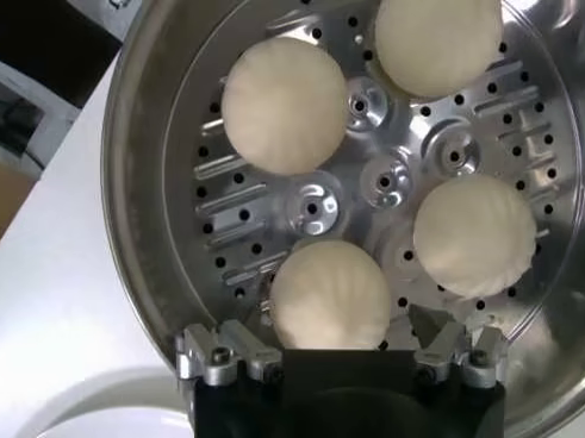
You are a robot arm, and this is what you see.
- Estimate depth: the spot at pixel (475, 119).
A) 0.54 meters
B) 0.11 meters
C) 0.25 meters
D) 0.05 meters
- C
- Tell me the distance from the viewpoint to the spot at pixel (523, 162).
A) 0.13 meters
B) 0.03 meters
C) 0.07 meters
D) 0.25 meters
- D
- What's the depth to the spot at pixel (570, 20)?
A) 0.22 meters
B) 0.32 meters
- A
